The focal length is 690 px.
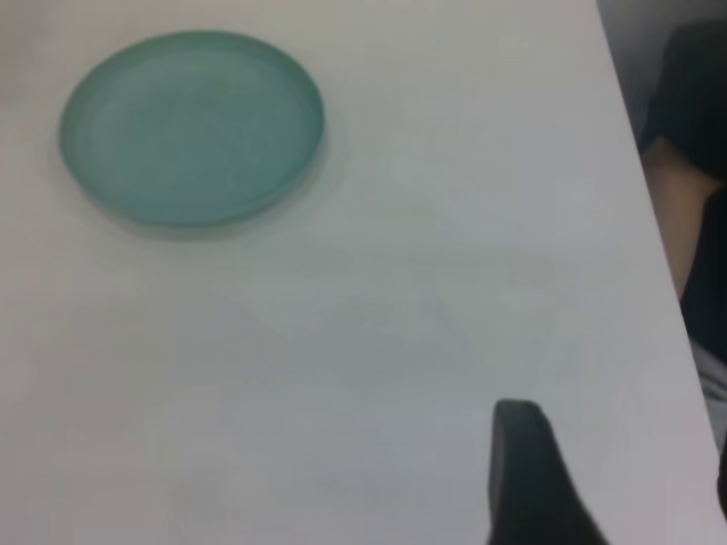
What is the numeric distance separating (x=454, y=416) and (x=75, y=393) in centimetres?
24.6

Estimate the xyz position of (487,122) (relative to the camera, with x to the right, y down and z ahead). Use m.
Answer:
(0.110, -0.132, 0.584)

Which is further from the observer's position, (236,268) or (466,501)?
(236,268)

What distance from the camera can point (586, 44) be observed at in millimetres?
638

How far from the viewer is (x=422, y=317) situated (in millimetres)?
488

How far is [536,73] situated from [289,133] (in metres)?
0.230

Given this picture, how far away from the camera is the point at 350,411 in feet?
1.481

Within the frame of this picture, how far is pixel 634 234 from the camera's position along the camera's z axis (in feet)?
1.742

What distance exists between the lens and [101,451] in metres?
0.432

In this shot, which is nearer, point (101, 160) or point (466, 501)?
point (466, 501)

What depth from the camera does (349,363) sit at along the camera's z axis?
468 mm

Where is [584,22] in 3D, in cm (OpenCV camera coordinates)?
(21.3, -24.0, 65.3)

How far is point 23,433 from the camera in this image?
0.436 meters

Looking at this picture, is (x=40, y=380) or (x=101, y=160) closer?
(x=40, y=380)

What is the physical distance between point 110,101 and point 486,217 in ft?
1.043

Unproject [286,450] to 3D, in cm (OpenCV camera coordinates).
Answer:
(-4.4, 10.9, 43.7)

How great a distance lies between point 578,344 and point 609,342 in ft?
0.071

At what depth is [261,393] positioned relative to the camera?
0.455 meters

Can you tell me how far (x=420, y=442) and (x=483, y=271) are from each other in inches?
5.44

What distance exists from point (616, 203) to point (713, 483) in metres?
0.217

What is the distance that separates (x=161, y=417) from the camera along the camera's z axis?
44.4 centimetres
